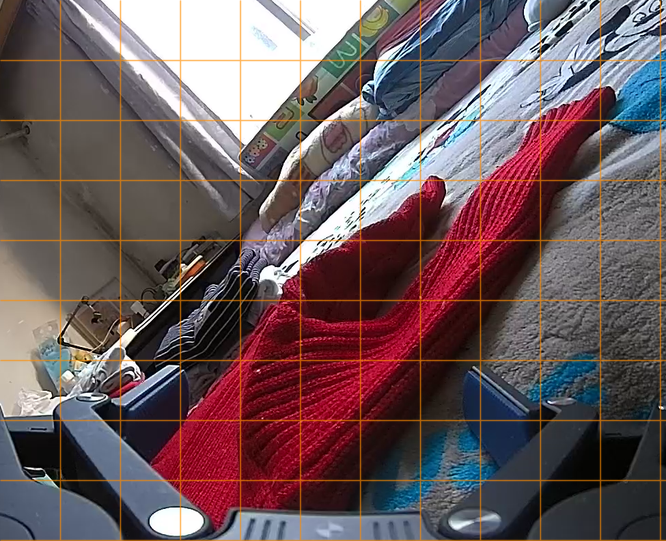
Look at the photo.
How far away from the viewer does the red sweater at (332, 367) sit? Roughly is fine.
Maybe 0.2 m.
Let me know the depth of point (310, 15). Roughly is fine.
The camera is 1.8 m from point (310, 15).
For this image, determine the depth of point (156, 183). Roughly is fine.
Maybe 2.2 m.
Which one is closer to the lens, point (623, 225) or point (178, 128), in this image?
Point (623, 225) is the nearer one.
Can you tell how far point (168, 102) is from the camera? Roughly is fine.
It's 1.9 m away.
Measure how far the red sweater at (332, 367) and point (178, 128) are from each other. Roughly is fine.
roughly 1.9 m
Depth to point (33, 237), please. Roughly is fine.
The camera is 2.2 m from point (33, 237).
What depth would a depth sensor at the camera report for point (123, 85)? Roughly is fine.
About 1.9 m.
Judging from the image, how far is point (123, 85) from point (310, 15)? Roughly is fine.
My estimate is 0.8 m.
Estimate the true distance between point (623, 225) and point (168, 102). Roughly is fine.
Roughly 2.0 m.
